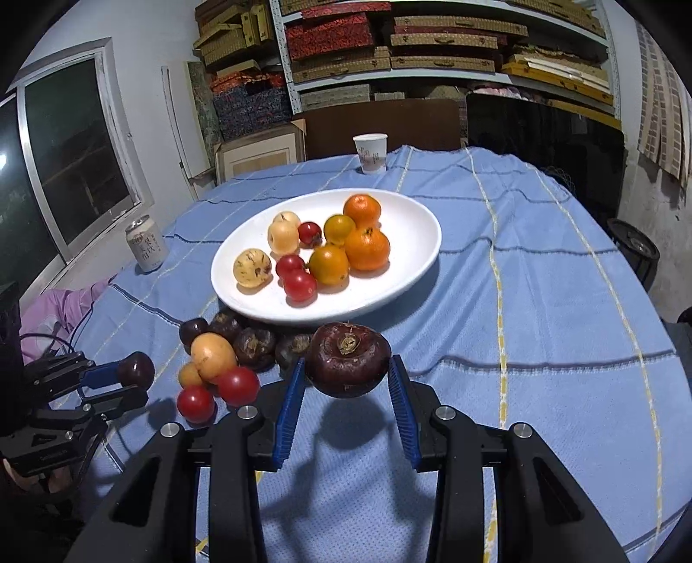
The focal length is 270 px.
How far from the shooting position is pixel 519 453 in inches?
2.18

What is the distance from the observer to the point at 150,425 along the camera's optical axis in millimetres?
167

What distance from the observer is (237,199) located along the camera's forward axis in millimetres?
561

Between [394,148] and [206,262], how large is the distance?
3.963 ft

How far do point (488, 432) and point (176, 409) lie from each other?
0.23 m

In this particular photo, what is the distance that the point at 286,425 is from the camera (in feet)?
0.26

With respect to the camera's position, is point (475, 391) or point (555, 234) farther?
point (555, 234)

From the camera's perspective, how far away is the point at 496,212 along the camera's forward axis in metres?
0.33

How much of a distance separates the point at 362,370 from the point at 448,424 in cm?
5.3

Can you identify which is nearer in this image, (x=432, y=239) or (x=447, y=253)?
(x=432, y=239)

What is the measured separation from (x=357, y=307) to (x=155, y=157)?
160.3cm

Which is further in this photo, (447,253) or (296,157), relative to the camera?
(296,157)

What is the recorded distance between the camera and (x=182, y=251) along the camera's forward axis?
40.6cm

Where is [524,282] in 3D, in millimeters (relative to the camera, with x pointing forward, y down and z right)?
(229, -13, 180)

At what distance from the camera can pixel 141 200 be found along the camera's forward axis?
1.11 metres

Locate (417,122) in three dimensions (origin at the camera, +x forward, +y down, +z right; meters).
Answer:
(1.111, -0.875, 0.353)

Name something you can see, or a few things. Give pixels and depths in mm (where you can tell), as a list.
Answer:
- plate [402,277]
- brown fruit [348,360]: 121 mm

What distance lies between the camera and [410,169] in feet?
1.75
